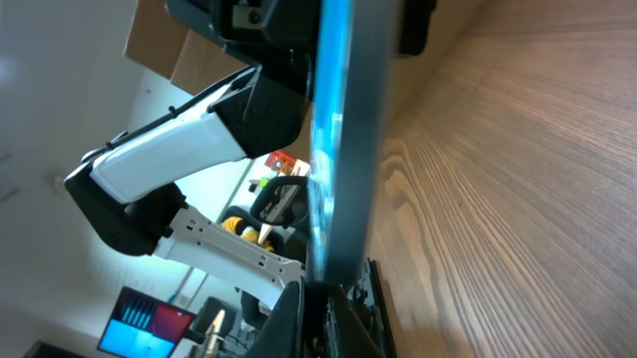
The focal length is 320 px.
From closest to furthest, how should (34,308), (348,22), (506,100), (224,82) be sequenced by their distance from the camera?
(348,22) → (224,82) → (506,100) → (34,308)

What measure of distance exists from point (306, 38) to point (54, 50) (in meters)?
2.88

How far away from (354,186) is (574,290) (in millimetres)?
354

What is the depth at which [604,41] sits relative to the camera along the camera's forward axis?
404 millimetres

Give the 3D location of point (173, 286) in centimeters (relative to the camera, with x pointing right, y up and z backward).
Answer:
(-135.9, -104.2, -308.3)

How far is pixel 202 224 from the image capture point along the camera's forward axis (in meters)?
0.42

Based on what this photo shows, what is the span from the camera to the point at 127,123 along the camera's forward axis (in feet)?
7.96

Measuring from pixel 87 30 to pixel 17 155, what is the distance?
1192 mm

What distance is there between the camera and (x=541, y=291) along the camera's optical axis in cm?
32.0

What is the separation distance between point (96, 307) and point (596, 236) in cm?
393.8

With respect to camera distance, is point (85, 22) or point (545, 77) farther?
point (85, 22)

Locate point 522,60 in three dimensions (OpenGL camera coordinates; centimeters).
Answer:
(34.3, 19.6, -52.9)

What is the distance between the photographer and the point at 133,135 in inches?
12.30

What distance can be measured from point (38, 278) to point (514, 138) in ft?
12.96

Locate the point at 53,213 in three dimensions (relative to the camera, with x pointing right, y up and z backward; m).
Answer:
(-2.222, -0.295, -2.710)

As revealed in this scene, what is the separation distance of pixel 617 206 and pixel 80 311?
13.386 feet

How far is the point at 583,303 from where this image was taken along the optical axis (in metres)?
0.28

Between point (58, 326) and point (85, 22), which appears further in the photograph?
point (58, 326)

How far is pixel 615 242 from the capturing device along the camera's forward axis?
285 millimetres

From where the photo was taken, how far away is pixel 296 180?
2.01m

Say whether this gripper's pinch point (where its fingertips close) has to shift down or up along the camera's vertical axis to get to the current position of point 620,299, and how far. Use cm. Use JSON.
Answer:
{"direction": "down", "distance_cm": 6.5}

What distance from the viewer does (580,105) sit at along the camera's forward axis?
38.6 centimetres

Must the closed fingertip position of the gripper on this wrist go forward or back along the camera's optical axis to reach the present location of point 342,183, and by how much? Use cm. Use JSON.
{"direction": "back", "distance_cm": 4.7}

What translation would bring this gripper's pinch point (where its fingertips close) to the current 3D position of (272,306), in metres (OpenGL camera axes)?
(-0.058, -0.138, -0.338)

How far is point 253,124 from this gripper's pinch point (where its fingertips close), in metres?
0.18

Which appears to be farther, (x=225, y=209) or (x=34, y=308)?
(x=34, y=308)

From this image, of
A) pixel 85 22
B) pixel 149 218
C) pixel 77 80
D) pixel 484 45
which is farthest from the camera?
pixel 77 80
